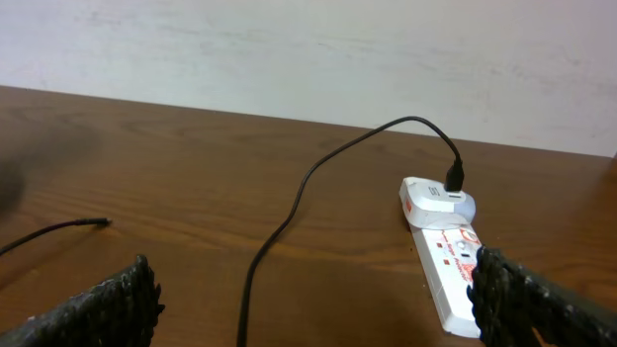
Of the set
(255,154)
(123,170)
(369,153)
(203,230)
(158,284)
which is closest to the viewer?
(158,284)

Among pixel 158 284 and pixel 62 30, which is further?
pixel 62 30

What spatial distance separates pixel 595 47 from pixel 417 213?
0.47 meters

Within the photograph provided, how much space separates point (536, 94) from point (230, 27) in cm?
55.2

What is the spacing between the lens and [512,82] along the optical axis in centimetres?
56.2

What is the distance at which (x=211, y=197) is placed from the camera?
15.50 inches

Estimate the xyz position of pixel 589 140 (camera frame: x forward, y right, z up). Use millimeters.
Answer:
(607, 537, 62)

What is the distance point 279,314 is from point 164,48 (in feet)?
1.67

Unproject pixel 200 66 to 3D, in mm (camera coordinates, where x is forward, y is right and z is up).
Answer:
(580, -197, 194)

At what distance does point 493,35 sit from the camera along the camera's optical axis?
52.6cm

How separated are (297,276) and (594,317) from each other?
263 millimetres

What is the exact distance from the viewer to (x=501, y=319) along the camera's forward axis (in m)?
0.08

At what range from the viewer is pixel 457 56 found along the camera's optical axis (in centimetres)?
54.6

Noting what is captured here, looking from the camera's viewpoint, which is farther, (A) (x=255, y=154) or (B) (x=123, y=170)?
(A) (x=255, y=154)

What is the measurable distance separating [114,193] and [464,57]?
572 mm

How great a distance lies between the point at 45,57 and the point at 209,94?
31.0cm

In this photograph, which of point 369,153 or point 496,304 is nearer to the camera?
point 496,304

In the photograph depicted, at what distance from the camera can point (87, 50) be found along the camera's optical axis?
57.8cm

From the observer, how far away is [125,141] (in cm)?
49.1

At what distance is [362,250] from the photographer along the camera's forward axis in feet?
1.11

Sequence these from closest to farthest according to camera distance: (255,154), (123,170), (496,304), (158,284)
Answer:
(496,304) → (158,284) → (123,170) → (255,154)

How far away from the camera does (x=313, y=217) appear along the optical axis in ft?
1.24

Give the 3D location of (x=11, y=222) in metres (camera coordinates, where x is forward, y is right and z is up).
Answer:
(0.330, -0.309, -0.052)
